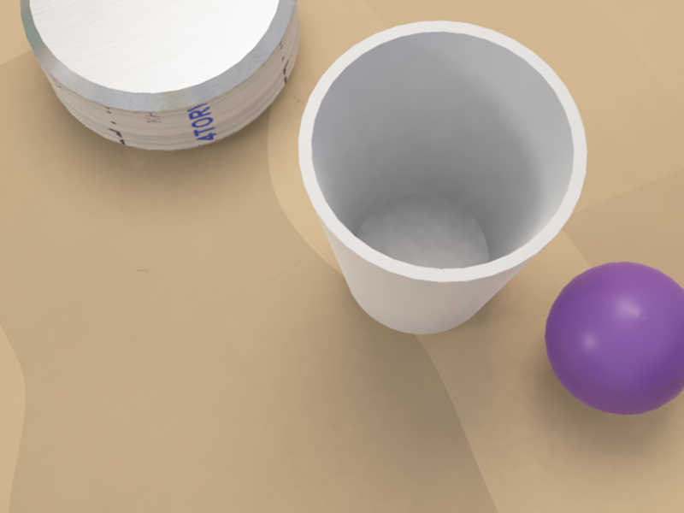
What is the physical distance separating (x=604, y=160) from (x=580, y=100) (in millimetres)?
22

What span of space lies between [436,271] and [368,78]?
59 millimetres

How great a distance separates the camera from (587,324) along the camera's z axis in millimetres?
274

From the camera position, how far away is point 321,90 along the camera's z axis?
249 mm

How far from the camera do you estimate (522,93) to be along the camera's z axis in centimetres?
26.1

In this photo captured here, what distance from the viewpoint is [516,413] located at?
0.304 metres

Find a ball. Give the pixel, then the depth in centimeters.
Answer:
(619,338), 26.9 centimeters

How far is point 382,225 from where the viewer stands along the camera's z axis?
32.0cm

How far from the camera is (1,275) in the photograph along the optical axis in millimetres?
320

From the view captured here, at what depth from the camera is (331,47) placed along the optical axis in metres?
0.346

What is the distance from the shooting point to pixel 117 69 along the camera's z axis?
0.304m

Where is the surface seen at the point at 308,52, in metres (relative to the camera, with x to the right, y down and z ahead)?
(-0.011, -0.068, 0.346)

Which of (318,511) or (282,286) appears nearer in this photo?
(318,511)

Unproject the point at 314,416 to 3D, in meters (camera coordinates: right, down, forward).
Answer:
(-0.008, 0.047, 0.304)

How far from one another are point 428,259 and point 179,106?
0.088 metres

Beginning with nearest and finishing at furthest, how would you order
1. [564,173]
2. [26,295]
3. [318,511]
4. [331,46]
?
[564,173] < [318,511] < [26,295] < [331,46]

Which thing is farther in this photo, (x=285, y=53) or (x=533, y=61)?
(x=285, y=53)

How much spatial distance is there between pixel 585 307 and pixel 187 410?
0.119 m
